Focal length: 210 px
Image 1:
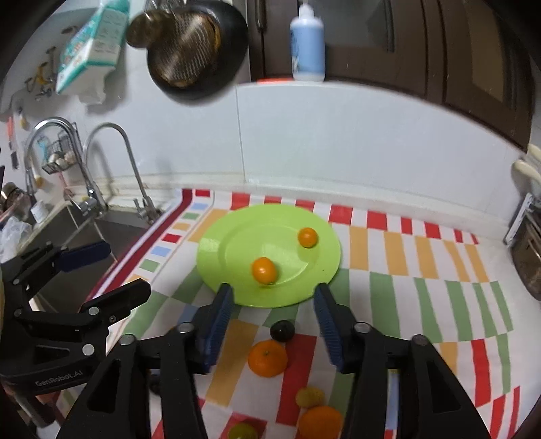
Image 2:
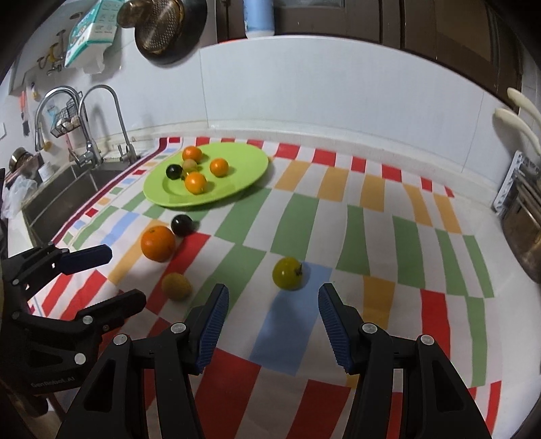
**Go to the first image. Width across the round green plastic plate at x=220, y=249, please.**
21.5 centimeters.

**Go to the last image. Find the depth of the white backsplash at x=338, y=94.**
30.5 centimeters.

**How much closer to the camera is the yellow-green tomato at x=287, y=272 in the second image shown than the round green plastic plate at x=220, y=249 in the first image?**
14.8 centimeters.

